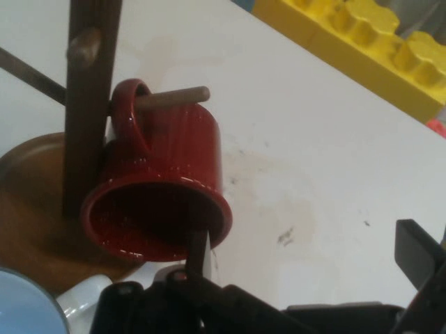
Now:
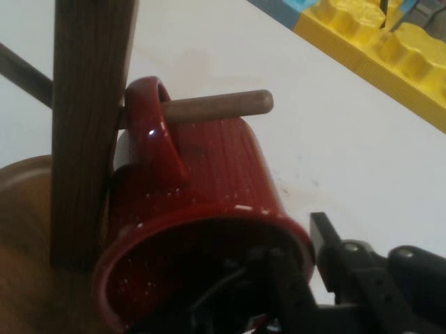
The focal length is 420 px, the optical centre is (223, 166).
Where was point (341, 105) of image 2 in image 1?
[290, 77]
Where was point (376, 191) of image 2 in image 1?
[316, 148]
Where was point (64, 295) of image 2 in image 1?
[74, 236]
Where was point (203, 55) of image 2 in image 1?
[169, 39]
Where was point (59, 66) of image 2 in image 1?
[69, 79]
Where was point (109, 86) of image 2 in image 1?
[101, 90]
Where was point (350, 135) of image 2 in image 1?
[297, 103]
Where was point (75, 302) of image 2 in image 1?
[83, 240]
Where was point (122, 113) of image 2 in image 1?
[110, 105]
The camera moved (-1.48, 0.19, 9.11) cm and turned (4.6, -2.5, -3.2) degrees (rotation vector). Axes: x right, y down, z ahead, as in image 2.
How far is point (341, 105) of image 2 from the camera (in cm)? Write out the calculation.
Same point in image 1: (290, 77)
Lens distortion: small
Corrected for the turn = (290, 77) rotated by (-4.6, 2.5, 3.2) degrees = (312, 115)
Parallax in x = 312 - 341 = -29 px
Pixels from centre = 312 - 223 = 89 px
Depth = (focal length * move right - pixels from centre * move ahead) / parallax = (420 * (-1.48) - 89 * 9.11) / (-29) = (-621.6 - 810.79) / (-29) = -1432.39 / (-29) = 49.4 cm
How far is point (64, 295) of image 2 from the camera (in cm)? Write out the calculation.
Same point in image 1: (74, 236)
Lens distortion: small
Corrected for the turn = (74, 236) rotated by (-4.6, 2.5, 3.2) degrees = (88, 262)
Parallax in y = 262 - 295 = -33 px
Pixels from centre = 262 - 166 = 96 px
Depth = (focal length * move down - pixels from centre * move ahead) / parallax = (420 * 0.19 - 96 * 9.11) / (-33) = (79.8 - 874.56) / (-33) = -794.76 / (-33) = 24.1 cm
